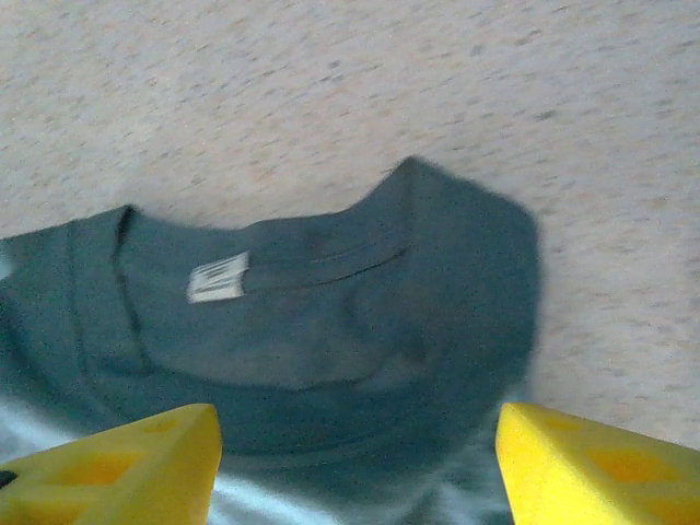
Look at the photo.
Operator: For pixel 31,84 and pixel 366,342, how much farther from the camera is the first? (in meters) Leave out the unit.
Robot: 0.126
Operator: I need to know if pixel 516,225 is closer than 0.4 m to the camera.
Robot: yes
Operator: Report the depth value at pixel 534,50. (in meters) Leave out the unit.
Robot: 0.195
